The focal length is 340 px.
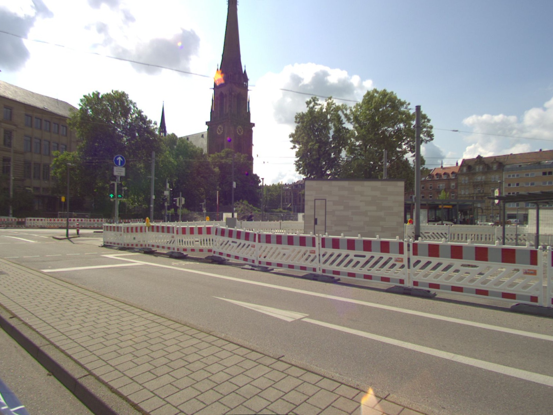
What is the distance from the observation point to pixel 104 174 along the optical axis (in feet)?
159

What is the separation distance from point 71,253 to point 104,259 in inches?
109

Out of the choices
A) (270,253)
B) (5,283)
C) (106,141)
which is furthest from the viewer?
(106,141)

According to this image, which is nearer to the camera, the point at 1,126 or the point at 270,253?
the point at 270,253

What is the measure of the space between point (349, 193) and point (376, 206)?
3.67 feet

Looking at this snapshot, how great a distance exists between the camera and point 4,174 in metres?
54.5

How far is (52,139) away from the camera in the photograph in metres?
62.8

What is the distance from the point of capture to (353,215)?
1302cm

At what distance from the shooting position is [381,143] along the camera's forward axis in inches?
2046

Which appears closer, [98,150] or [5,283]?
[5,283]

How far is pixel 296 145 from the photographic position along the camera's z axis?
58.1m

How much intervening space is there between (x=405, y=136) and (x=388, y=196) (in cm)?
4317

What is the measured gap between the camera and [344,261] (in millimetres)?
12910

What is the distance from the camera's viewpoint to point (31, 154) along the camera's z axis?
59.0 meters

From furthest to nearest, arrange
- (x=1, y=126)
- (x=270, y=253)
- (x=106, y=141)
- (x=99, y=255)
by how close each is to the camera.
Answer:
(x=1, y=126) → (x=106, y=141) → (x=270, y=253) → (x=99, y=255)

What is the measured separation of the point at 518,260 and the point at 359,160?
45142 millimetres

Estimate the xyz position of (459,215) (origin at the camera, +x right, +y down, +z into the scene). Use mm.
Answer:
(14996, 623, 28910)

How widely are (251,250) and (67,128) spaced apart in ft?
216

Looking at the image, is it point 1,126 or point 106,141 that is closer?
point 106,141

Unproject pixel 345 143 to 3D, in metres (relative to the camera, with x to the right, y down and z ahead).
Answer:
(11.35, -10.38, 57.63)

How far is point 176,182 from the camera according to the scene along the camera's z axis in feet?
223

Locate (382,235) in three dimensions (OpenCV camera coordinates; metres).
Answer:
(3.90, 0.99, 12.92)

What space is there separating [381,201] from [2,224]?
46.1 metres
